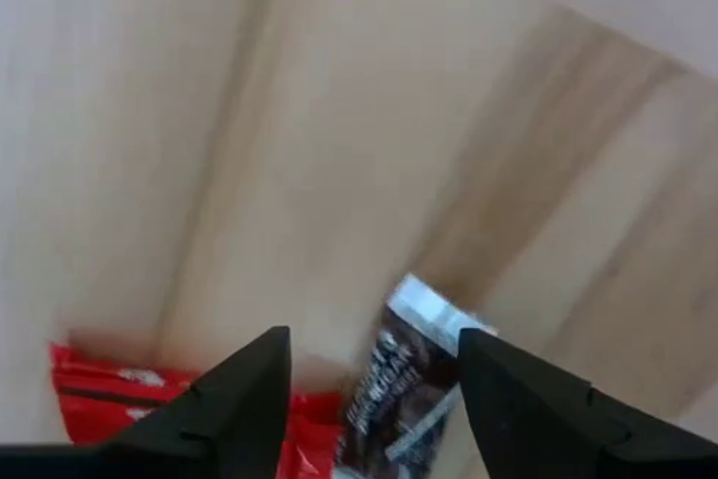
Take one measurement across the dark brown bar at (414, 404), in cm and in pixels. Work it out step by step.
Real span ~ 2.5 cm
Edges: (359, 383), (447, 417)
Apparent span = sqrt((447 - 359)**2 + (417 - 383)**2) = 94 px
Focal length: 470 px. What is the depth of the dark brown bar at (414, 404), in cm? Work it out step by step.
Distance = focal length * real span / apparent span = 470 * 2.5 / 94 = 12.5 cm
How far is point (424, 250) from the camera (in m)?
0.12
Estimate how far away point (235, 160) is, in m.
0.12
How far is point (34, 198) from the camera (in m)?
0.13
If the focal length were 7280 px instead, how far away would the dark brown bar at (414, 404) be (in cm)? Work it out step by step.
Distance = focal length * real span / apparent span = 7280 * 2.5 / 94 = 193.6 cm
